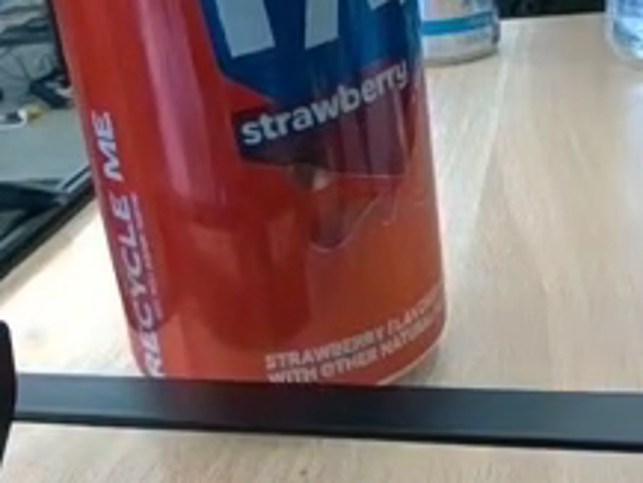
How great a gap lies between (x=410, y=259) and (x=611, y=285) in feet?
0.201

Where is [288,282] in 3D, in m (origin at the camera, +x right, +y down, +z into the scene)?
(-0.006, 0.007, 0.171)

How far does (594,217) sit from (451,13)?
193 millimetres

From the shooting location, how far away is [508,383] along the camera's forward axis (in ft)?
0.628

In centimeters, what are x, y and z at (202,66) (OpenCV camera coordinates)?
(-1.9, -2.8, 15.2)

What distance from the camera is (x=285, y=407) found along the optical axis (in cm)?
17.1

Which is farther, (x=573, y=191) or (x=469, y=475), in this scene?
(x=573, y=191)

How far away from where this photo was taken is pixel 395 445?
0.568ft

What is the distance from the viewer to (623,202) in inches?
10.33

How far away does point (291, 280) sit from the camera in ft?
0.560

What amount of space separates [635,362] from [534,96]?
19.2cm

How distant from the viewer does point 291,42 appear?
15.3 cm

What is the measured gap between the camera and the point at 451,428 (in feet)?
0.540

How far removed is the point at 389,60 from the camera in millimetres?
167

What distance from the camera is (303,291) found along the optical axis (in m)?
0.172

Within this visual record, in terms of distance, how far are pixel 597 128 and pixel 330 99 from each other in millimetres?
187

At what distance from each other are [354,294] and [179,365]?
36 millimetres

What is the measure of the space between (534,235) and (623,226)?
0.022m

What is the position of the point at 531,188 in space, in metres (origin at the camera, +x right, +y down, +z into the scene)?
(0.061, -0.016, 0.281)

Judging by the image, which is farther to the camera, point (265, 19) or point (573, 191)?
point (573, 191)
